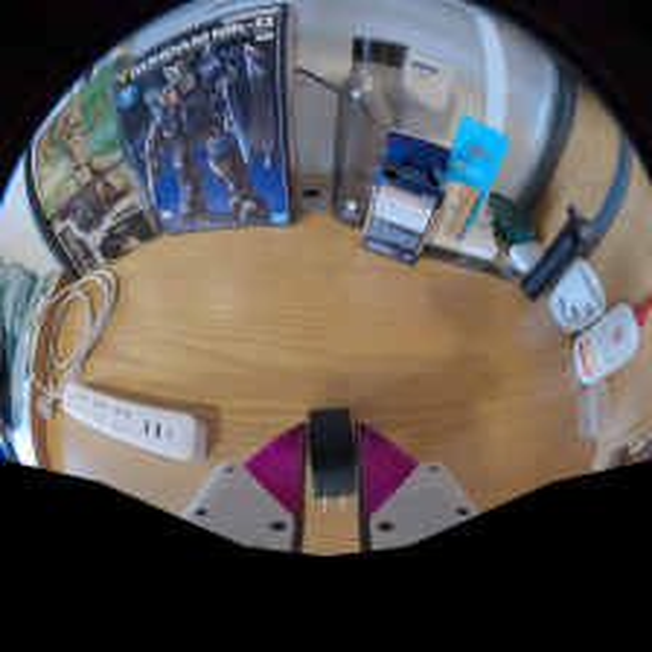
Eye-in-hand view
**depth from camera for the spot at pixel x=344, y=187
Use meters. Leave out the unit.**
0.273

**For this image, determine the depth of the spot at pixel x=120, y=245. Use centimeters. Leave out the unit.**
28.0

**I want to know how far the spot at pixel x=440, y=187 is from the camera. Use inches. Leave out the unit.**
7.6

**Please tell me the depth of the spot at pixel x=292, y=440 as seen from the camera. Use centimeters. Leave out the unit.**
12.8

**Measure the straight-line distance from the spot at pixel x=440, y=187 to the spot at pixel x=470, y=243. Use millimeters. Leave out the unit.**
135

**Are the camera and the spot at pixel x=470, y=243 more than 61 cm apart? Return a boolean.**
False

